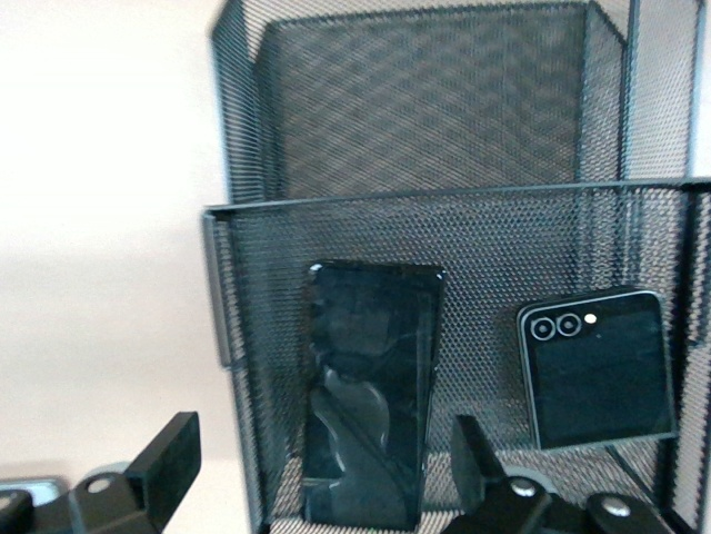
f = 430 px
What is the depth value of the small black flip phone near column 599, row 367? 22.3cm
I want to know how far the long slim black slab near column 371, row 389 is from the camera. 23.0cm
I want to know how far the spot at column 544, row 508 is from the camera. 9.8cm
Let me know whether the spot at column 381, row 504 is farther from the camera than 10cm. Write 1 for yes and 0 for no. 1
